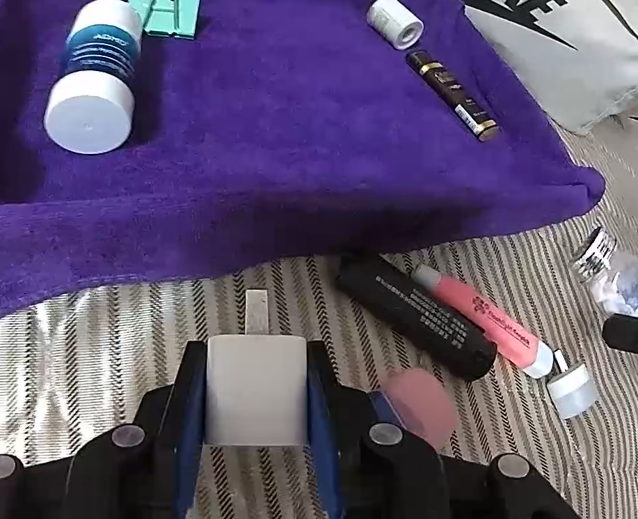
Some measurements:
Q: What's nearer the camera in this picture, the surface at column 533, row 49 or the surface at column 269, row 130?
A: The surface at column 269, row 130.
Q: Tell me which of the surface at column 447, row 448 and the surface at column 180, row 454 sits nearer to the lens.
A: The surface at column 180, row 454.
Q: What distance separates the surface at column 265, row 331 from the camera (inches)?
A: 5.2 inches.
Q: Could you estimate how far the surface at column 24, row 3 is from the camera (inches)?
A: 6.6 inches.
